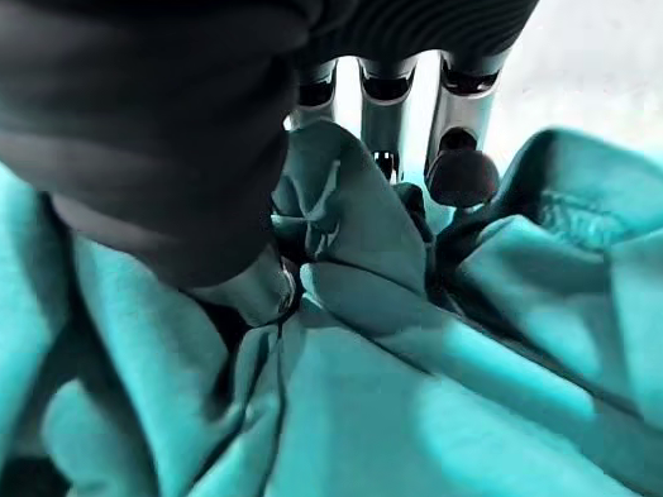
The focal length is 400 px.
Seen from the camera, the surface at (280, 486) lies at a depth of 3.5 inches.
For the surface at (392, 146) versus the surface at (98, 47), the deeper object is the surface at (392, 146).
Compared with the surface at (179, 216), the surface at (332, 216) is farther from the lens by 1.4 inches.
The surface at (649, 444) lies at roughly 3.9 inches from the camera.
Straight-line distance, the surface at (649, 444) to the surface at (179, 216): 5.0 inches.
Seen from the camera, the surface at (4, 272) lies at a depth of 3.3 inches.
